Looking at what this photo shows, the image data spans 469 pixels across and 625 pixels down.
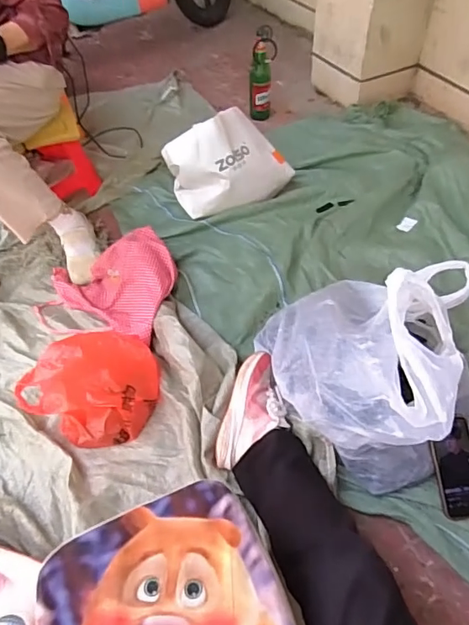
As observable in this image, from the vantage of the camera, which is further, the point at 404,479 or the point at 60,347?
the point at 60,347

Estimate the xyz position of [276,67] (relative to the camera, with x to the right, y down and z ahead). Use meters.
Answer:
(0.183, -1.056, 2.118)

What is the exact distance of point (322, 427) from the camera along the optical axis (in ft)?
2.709

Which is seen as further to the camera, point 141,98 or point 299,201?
point 141,98

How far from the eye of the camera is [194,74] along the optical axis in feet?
7.158

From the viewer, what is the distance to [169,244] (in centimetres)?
136.4

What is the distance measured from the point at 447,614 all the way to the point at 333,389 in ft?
1.228

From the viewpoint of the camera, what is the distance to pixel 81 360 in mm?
934

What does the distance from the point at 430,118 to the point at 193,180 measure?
846 mm

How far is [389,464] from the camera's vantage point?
2.737 feet

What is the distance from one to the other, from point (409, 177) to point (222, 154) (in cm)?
58.5

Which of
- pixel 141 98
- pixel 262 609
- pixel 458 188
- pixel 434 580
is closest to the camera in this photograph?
pixel 262 609

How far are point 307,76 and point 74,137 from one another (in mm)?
1064

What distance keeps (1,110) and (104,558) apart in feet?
3.495

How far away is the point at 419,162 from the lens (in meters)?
1.533

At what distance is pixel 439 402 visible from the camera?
29.15 inches

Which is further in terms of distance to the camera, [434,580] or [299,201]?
[299,201]

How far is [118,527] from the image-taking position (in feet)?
1.994

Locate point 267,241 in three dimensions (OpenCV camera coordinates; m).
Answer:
(0.092, -0.198, 1.369)

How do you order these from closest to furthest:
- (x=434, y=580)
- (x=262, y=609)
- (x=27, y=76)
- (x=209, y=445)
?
(x=262, y=609) → (x=434, y=580) → (x=209, y=445) → (x=27, y=76)

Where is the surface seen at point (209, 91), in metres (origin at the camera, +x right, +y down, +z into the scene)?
(-0.103, -0.922, 2.045)

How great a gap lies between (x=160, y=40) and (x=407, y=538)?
2.549m

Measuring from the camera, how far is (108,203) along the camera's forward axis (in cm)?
149.3
